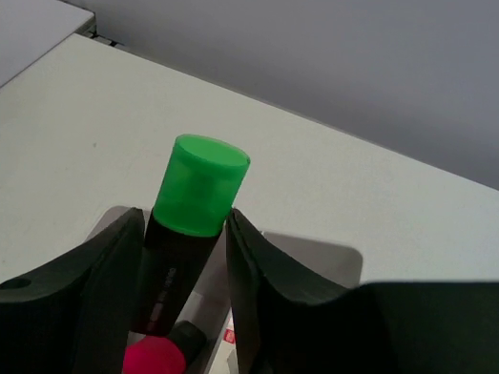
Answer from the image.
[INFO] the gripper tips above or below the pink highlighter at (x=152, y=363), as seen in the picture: above
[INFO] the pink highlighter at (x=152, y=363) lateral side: left
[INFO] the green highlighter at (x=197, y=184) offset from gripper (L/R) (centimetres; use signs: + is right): +0.6
